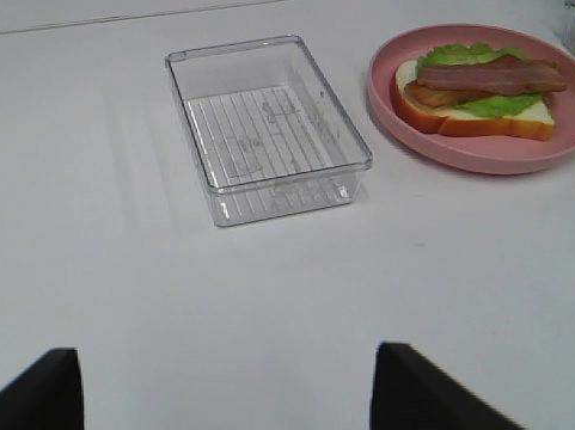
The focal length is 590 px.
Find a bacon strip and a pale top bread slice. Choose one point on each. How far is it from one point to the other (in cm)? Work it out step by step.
Bacon strip: at (509, 75), depth ≈ 54.8 cm
Pale top bread slice: at (533, 123), depth ≈ 53.1 cm
Gap across the image ≈ 4.9 cm
Depth gap = 54.8 - 53.1 = 1.7 cm
Total distance = √(gap across the image² + depth gap²) = √(4.9² + 1.7²) = 5.2 cm
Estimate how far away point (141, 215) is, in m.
0.487
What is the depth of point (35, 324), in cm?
41.9
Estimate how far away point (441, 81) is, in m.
0.537
